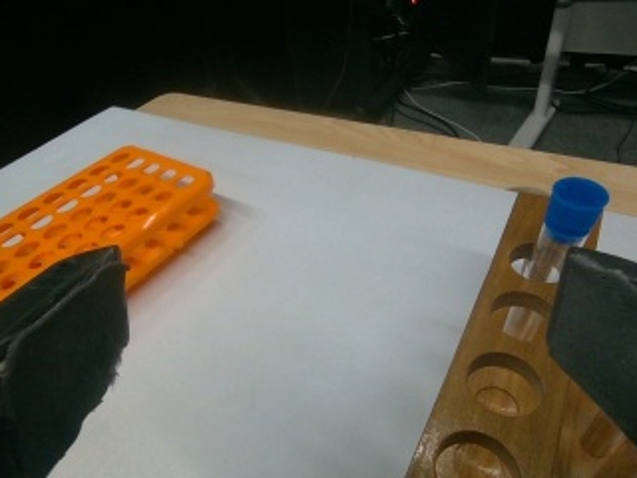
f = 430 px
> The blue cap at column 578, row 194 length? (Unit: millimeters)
21 millimeters
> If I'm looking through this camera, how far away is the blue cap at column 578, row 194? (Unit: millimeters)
140 millimeters
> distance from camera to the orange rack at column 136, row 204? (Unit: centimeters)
32.7 centimeters
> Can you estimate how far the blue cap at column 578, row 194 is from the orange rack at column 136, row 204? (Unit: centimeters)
28.2 centimeters
